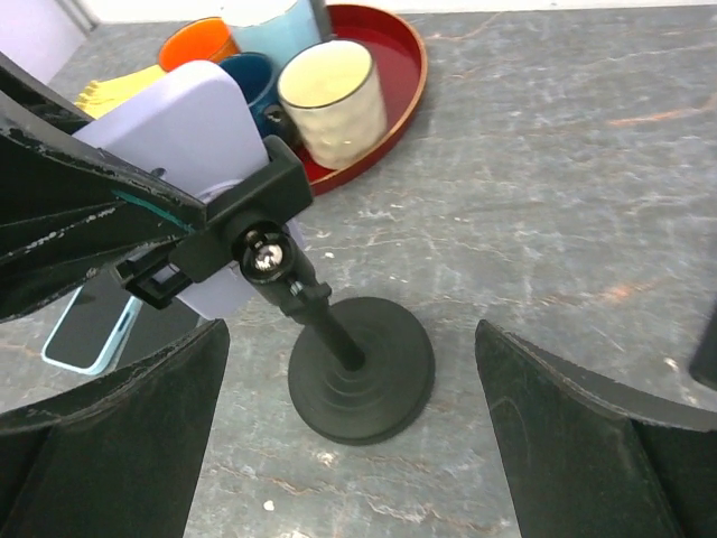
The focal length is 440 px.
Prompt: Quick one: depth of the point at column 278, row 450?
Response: 32.2 cm

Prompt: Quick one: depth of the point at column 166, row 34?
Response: 67.5 cm

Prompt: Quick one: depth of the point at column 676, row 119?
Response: 37.1 cm

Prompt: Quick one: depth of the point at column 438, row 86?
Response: 46.3 cm

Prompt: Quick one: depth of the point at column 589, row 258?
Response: 33.2 cm

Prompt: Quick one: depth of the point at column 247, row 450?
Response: 32.7 cm

